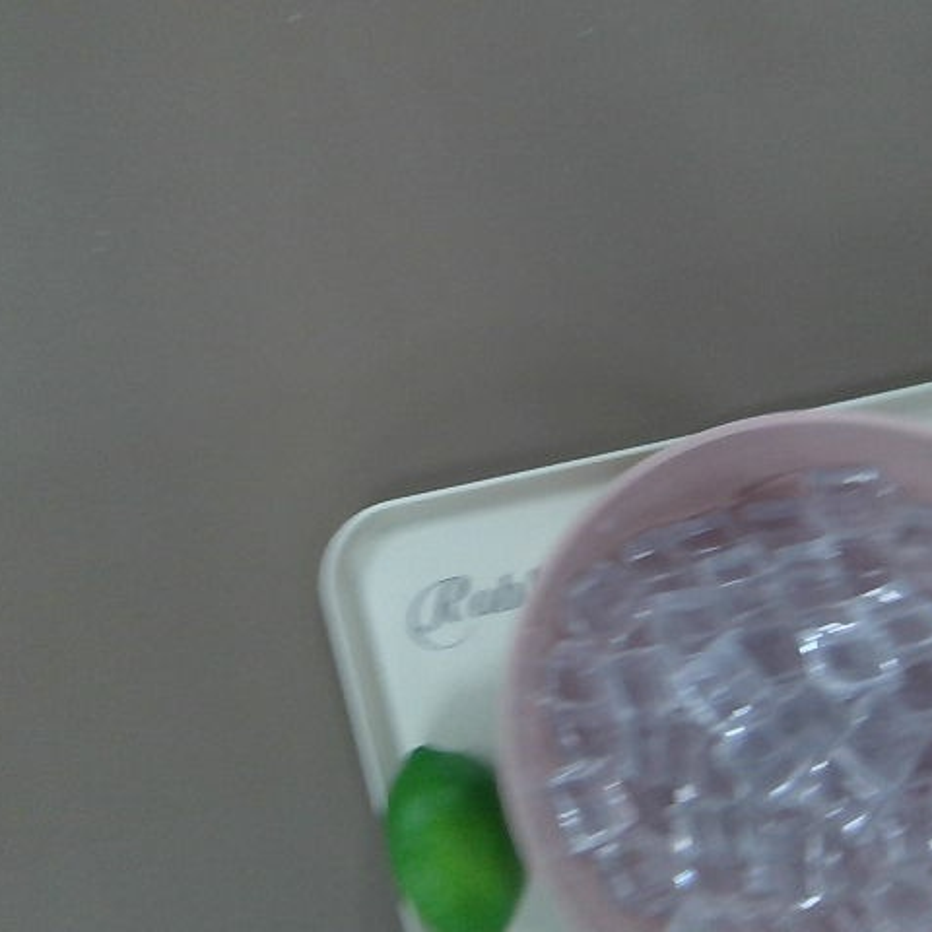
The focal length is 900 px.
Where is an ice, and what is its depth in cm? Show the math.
Location: (593, 804)
Endpoints: (571, 766), (607, 839)
Apparent size = √((607 - 571)² + (839 - 766)²) = 81 px
Real size ≈ 2.5 cm
Distance from the camera = focal length · real size / apparent size = 900 · 2.5 / 81 = 27.8 cm
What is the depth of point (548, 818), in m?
0.288
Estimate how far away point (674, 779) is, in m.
0.286
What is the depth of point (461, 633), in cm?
34.7
